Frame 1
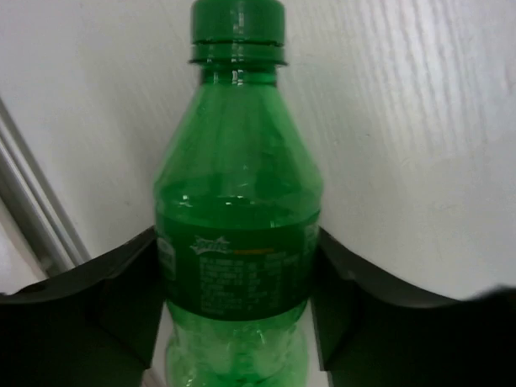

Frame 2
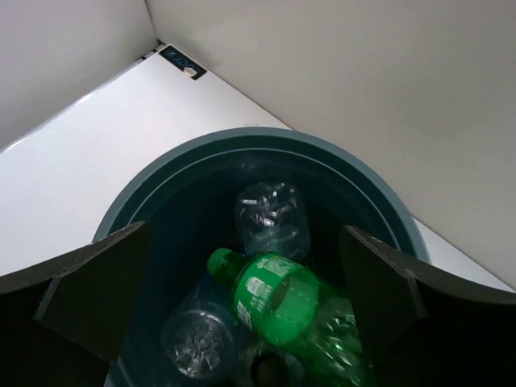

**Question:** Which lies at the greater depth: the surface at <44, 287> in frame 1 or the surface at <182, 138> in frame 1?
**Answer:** That would be the surface at <182, 138> in frame 1.

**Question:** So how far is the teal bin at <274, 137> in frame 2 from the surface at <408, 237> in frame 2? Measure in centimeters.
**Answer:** Roughly 12.4 cm.

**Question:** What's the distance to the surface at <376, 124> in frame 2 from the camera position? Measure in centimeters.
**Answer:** Its depth is about 41.1 cm.

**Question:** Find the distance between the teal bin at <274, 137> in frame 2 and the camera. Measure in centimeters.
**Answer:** It's 25.2 cm away.

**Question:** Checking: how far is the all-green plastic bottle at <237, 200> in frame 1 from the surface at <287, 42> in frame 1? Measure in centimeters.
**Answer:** About 7.8 cm, straight-line.

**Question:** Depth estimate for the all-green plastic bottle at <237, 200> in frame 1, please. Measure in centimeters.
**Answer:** It's about 9.6 cm away.

